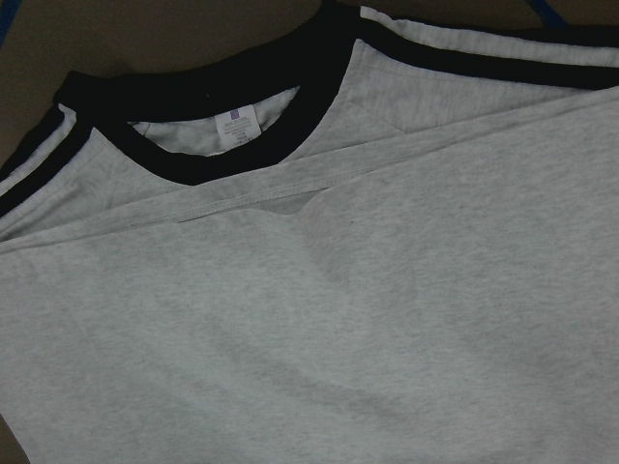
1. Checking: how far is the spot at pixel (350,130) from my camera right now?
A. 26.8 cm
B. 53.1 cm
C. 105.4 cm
A
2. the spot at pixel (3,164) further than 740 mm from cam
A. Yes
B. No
B
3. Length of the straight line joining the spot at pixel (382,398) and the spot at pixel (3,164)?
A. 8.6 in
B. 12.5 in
B
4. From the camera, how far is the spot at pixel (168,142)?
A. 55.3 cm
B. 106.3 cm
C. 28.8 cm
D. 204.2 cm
C
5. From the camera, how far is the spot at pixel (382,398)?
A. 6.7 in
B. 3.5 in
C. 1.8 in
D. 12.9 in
D
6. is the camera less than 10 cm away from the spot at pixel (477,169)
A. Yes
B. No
B
